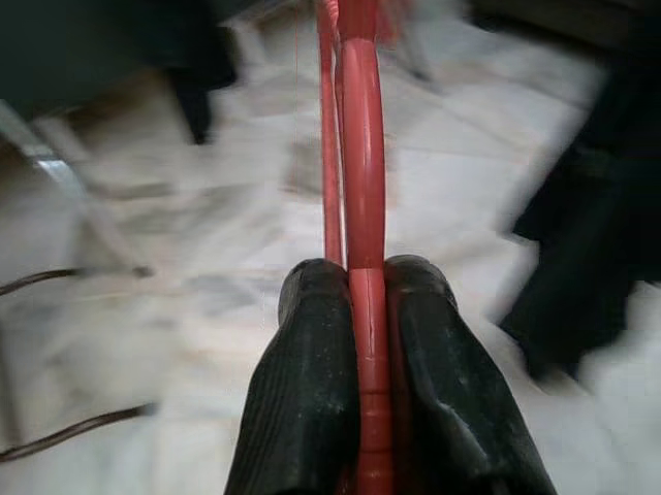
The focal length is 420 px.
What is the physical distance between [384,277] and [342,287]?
0.01m

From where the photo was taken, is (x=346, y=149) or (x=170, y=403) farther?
(x=170, y=403)

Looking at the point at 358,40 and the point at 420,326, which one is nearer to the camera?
the point at 420,326

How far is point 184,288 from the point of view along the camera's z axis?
980mm

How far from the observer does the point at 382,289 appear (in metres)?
0.08

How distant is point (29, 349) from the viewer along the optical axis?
0.94 m

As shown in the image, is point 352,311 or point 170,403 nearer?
point 352,311

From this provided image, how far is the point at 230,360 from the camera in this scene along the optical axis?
0.88 m

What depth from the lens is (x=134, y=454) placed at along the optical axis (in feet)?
2.71

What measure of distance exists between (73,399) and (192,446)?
28.5cm

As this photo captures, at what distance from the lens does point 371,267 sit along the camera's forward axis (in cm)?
8.3

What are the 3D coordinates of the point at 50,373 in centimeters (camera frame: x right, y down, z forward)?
(-62.4, 27.6, 90.6)

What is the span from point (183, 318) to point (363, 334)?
3.091ft

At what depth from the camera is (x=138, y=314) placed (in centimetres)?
95.7

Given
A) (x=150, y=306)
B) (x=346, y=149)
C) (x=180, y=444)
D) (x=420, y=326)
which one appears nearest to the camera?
(x=420, y=326)

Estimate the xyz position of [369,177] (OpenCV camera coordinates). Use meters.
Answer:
(0.007, -0.014, 0.086)

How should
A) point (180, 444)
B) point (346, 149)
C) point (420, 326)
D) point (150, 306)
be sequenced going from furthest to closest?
point (150, 306)
point (180, 444)
point (346, 149)
point (420, 326)

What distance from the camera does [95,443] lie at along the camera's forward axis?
0.84 m

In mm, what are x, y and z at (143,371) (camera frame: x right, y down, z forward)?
(-411, 266, 888)

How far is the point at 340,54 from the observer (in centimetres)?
9.1

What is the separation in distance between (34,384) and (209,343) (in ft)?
1.28

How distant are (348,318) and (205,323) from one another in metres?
0.92

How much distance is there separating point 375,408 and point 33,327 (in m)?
1.17
